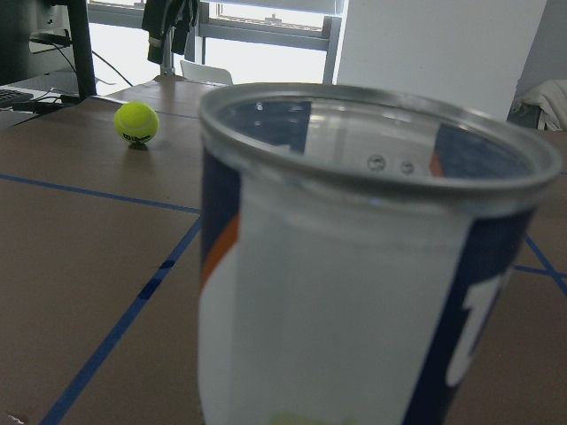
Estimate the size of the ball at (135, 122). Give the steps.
Physical span ≈ 6.5 cm
Edge pixels: (121, 107), (151, 138)
Span in pixels = sqrt((151 - 121)^2 + (138 - 107)^2) = 43 px
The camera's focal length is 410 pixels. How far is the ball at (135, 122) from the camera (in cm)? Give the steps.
Distance = focal length * physical span / span in pixels = 410 * 6.5 / 43 = 62.0 cm
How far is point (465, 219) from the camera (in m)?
0.080
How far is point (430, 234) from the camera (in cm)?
10.0
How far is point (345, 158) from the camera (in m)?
0.126
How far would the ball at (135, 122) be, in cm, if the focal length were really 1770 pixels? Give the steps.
Distance = focal length * physical span / span in pixels = 1770 * 6.5 / 43 = 267.6 cm
